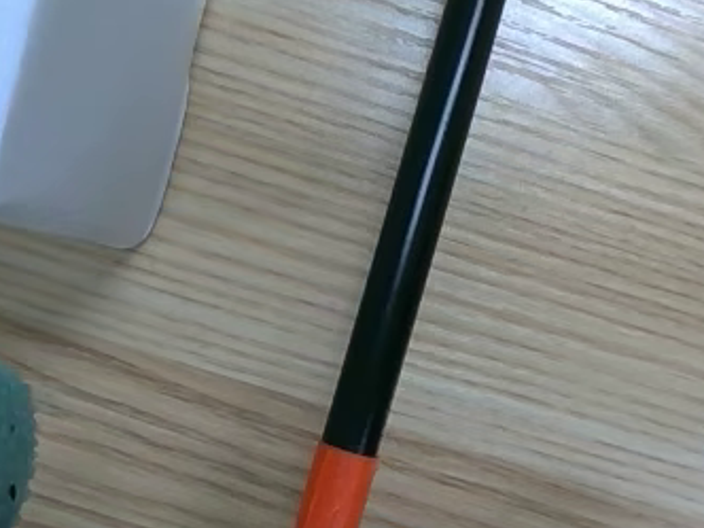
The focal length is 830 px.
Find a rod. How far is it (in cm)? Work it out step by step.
Position in the image: (465, 39)
Endpoints: (341, 369), (396, 385)
Apparent span = √((396 − 341)² + (385 − 369)²) = 57 px
Physical span ≈ 1.1 cm
Depth = focal length × physical span / apparent span = 830 × 1.1 / 57 = 16.0 cm
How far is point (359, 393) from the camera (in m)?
0.162
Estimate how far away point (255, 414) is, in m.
0.185
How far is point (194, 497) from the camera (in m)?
0.185
